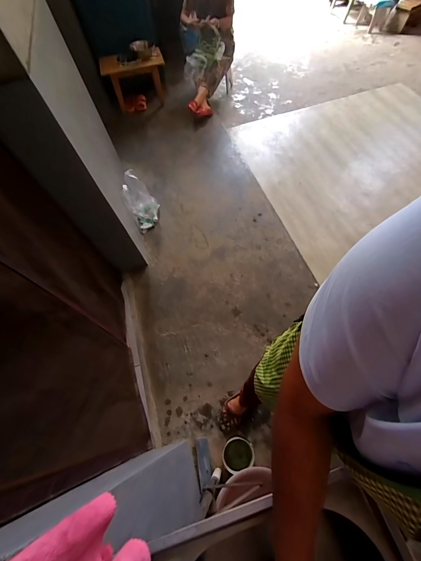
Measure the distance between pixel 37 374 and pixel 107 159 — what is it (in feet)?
4.210

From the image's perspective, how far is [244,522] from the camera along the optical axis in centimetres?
36.6

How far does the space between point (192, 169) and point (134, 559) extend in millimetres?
2111

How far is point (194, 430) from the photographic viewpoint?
1154 mm

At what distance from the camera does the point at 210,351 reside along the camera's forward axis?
1.311m

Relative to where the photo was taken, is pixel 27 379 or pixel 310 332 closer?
pixel 310 332

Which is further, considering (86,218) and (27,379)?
(86,218)

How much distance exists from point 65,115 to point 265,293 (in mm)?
1340

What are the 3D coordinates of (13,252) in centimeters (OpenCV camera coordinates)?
(-47.9, -6.7, 60.5)

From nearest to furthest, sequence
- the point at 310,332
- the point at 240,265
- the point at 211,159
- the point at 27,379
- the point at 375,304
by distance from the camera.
1. the point at 375,304
2. the point at 310,332
3. the point at 27,379
4. the point at 240,265
5. the point at 211,159

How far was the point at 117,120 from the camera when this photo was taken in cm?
207.3

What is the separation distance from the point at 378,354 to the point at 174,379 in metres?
1.214

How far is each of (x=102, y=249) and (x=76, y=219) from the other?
20.6 centimetres

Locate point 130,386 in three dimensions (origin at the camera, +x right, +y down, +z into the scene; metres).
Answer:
(-0.378, 0.499, 1.171)

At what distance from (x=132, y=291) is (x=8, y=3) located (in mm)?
1169

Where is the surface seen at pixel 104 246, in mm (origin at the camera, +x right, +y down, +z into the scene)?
(-531, -171, 1251)

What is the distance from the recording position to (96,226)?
1163 millimetres

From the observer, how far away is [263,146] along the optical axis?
2.207 metres

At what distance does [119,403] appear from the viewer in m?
1.033

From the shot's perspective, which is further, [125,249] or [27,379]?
[125,249]

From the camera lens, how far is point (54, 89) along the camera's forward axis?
3.670 ft

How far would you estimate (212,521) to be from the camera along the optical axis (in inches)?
14.48

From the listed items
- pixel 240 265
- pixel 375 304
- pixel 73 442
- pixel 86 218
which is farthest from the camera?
pixel 240 265
